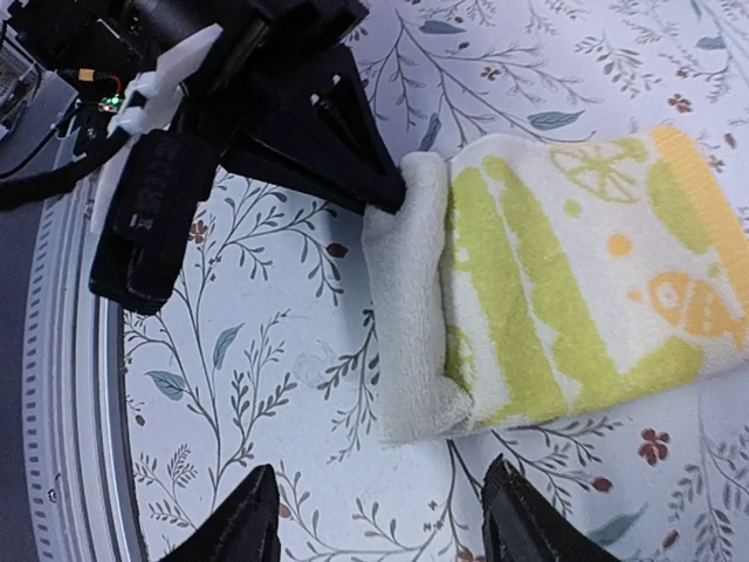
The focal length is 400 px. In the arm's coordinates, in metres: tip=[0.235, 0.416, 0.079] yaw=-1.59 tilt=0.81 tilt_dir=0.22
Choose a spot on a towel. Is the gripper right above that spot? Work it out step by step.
Towel: pixel (552, 281)
Where the gripper would land: (422, 454)
Gap right in the image ≈ 0.062 m
Gap up in the image ≈ 0.068 m
Image right, in the arm's axes = (cos(yaw), sin(yaw)) = (cos(-1.59), sin(-1.59)) = (-0.019, -1.000)
Image up, in the arm's axes = (-sin(yaw), cos(yaw)) = (1.000, -0.019)
Move = gap right × image right + gap up × image up = 0.062 × (-0.019, -1.000) + 0.068 × (1.000, -0.019) = (0.067, -0.063) m
Target = tip + move = (0.235, 0.416) + (0.067, -0.063) = (0.302, 0.353) m
Distance to move = √(0.067² + (-0.063)²) = 0.092 m
Lined up (within 0.02 m)? 0.092 ≥ 0.02, so no
